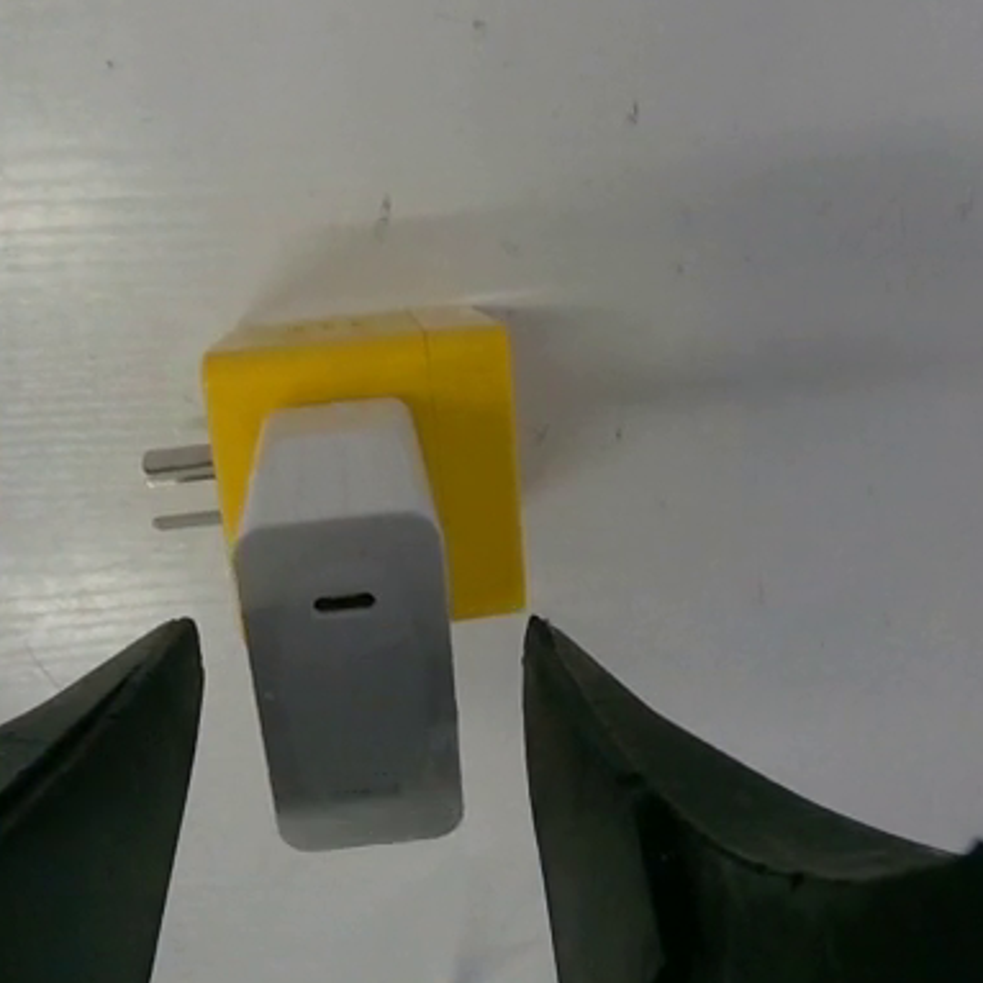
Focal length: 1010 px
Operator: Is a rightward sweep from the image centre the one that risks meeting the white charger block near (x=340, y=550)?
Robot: no
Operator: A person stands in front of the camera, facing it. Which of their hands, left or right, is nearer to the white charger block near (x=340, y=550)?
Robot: right
